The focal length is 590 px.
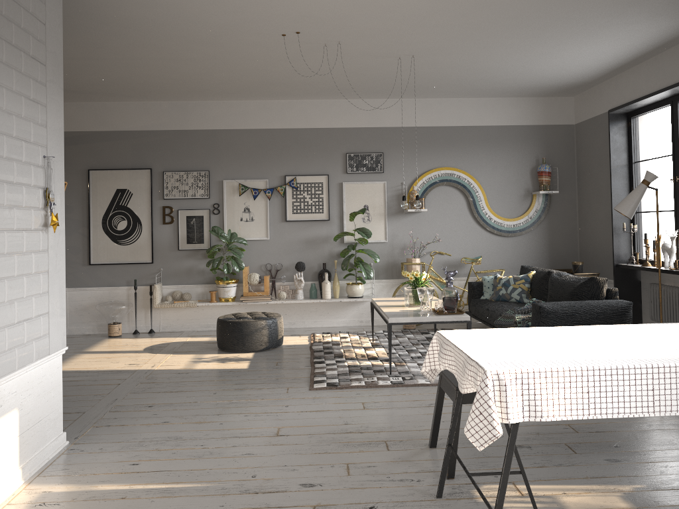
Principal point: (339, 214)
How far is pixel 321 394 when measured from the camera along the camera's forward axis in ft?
14.9

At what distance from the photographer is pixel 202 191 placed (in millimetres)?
7652

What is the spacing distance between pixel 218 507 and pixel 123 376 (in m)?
2.87

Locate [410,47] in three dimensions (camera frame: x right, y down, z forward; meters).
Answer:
(0.67, -1.59, 5.59)

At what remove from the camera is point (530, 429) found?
12.1ft

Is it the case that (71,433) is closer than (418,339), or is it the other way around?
(71,433)

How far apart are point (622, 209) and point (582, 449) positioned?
7.20 ft

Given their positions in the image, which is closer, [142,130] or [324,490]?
[324,490]

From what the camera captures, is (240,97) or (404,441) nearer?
(404,441)

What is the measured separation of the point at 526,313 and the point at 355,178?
3.03m

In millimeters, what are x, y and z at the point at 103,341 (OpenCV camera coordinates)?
(-2809, 1517, 6990)

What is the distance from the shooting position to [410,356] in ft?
18.9

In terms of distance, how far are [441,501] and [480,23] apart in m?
3.77

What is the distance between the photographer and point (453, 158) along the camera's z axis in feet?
25.7

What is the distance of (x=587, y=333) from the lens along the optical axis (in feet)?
8.80

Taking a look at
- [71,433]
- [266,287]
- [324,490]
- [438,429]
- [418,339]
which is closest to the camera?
[324,490]

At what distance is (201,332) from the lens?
7.48 metres

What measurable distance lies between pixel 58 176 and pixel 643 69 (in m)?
5.83

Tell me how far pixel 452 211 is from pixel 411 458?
491 cm

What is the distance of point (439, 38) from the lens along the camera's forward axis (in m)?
5.35

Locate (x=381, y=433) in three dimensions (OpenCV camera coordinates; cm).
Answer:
(26, 137, 367)

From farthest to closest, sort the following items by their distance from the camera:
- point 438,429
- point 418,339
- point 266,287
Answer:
point 266,287 → point 418,339 → point 438,429

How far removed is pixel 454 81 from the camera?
22.8 feet
